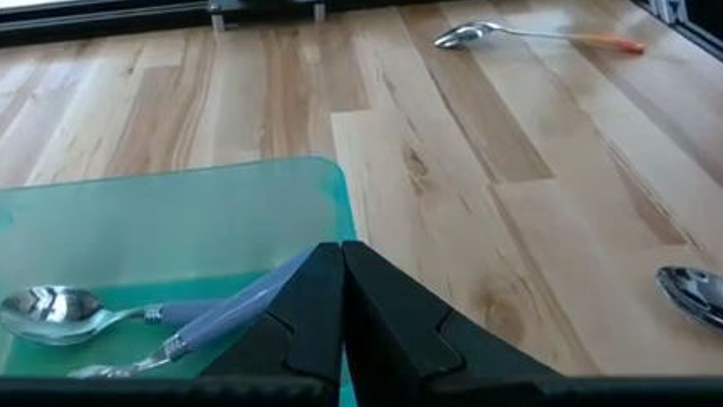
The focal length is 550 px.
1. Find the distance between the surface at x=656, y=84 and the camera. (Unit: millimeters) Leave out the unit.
433
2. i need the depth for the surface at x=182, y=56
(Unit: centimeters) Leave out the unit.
49.9
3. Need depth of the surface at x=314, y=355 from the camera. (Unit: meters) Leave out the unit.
0.062
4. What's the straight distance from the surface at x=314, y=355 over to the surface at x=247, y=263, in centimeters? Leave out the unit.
23.8
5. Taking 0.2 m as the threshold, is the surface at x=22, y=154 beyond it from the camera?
yep
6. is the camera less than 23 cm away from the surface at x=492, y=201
nope
